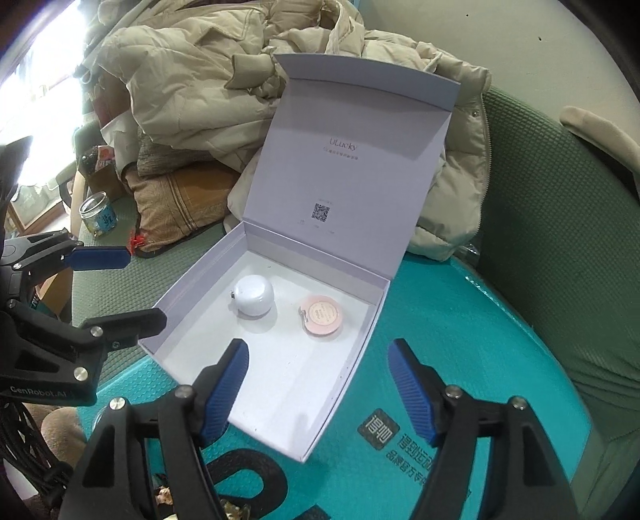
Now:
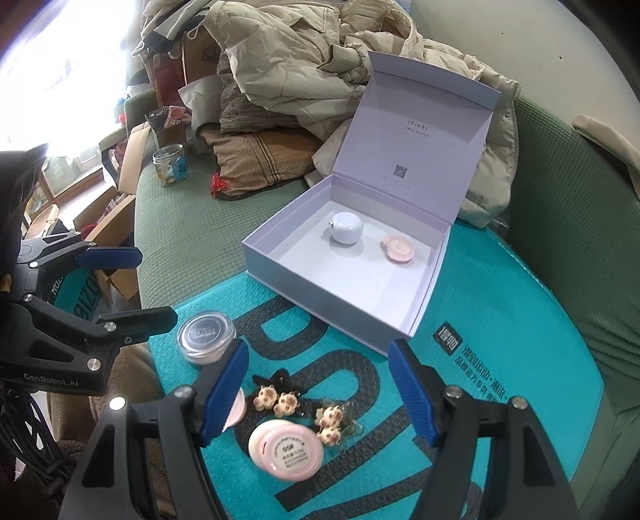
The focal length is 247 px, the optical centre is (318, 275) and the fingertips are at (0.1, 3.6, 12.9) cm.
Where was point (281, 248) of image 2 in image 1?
[184, 325]
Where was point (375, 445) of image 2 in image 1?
out of view
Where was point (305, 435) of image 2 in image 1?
out of view
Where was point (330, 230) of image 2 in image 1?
[234, 300]
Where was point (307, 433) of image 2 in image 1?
out of view
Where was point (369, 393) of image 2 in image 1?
[276, 493]
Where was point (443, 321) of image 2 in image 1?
[375, 407]
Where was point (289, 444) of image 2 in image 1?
out of view
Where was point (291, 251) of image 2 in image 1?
[193, 329]
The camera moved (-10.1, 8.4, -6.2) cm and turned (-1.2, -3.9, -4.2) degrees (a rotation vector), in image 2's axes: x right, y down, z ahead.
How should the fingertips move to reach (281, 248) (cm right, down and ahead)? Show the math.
In image 1: (184, 325)
Lens distortion: too large to triangulate
Estimated depth ≈ 34.8 cm
Right of the camera = (x - centre x) × depth / focal length = (281 - 318) × 34.8 / 247 = -5.2 cm
Down from the camera = (y - centre y) × depth / focal length = (248 - 275) × 34.8 / 247 = -3.8 cm
Offset = (right, down, depth) - fingertips = (-5.2, -3.8, 34.8) - (0.1, 3.6, 12.9) = (-5.3, -7.4, 21.9) cm
Is that point where the fingertips would close? no
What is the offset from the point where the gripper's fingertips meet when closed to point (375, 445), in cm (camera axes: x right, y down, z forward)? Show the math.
In image 1: out of view, so can't triangulate
Estimated depth ≈ 20.3 cm
Right of the camera ≈ 5.8 cm
Down from the camera ≈ 17.4 cm
Offset = (right, down, depth) - fingertips = (5.8, 17.4, 20.3) - (0.1, 3.6, 12.9) = (5.7, 13.8, 7.4) cm
Is that point where the fingertips would close? no
